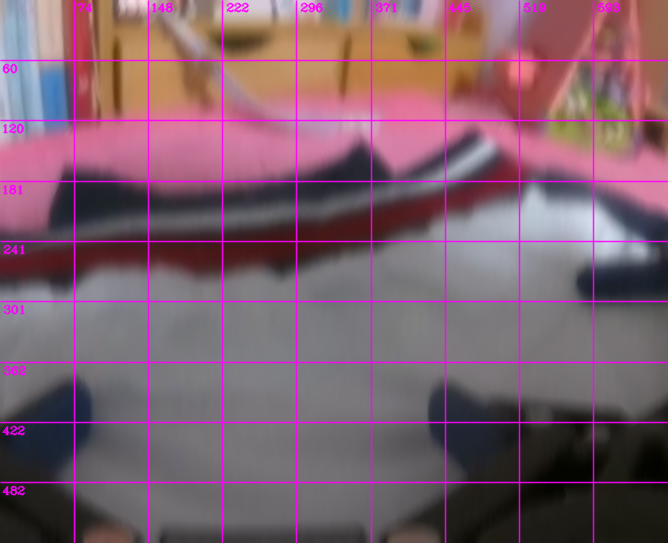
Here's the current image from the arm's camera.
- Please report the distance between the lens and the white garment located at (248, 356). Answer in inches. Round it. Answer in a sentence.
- Seen from the camera, the white garment located at (248, 356) lies at a depth of 6 in.
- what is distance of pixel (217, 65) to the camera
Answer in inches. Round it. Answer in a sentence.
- The range from the camera to pixel (217, 65) is 16 in.
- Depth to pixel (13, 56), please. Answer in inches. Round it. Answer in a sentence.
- Pixel (13, 56) appears at a camera distance of 14 in.
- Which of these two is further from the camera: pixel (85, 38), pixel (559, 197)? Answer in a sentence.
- Between pixel (85, 38) and pixel (559, 197), the greater distance from the camera belongs to pixel (85, 38).
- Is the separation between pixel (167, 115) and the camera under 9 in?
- No.
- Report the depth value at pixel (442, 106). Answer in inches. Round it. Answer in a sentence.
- The camera depth at pixel (442, 106) is 23 in.
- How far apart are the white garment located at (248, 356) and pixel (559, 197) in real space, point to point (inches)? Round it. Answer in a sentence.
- The direct distance between the white garment located at (248, 356) and pixel (559, 197) works out to 8 in.
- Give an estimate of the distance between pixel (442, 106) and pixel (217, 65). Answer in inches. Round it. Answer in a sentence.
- The real-world distance between pixel (442, 106) and pixel (217, 65) is approximately 11 in.
